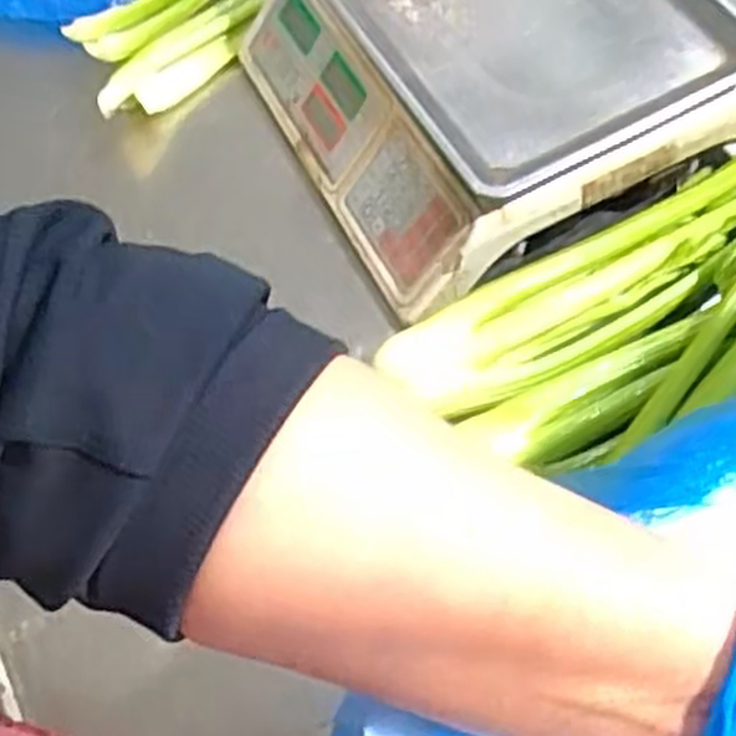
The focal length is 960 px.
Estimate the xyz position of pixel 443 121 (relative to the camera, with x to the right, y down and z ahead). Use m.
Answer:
(0.053, -0.173, 0.658)

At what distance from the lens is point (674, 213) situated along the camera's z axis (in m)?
0.667

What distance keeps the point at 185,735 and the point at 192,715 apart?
1.1 cm

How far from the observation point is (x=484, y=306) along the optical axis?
0.637 m

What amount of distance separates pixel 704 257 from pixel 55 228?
20.29 inches

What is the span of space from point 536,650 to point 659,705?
34 mm

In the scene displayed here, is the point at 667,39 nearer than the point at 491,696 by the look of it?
No

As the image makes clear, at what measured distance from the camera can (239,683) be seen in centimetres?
59.0

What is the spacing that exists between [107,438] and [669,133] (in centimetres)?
52.4

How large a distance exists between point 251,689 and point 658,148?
44.5cm

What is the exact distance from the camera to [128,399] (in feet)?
0.788

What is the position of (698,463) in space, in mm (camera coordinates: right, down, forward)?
(114, 33, 324)

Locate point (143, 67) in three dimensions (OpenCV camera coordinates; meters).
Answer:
(-0.198, -0.267, 0.852)

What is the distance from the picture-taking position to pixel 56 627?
1.964 feet

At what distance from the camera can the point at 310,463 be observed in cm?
25.0

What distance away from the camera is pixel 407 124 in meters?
0.683

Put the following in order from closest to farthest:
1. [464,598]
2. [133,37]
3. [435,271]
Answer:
1. [464,598]
2. [435,271]
3. [133,37]

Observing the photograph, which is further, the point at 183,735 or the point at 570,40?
the point at 570,40

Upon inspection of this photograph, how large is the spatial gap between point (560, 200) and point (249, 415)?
44.7cm

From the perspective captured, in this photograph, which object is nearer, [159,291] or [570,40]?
[159,291]

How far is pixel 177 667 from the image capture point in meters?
0.595

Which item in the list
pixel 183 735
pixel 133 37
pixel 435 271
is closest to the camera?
pixel 183 735

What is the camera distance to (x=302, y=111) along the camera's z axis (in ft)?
2.523
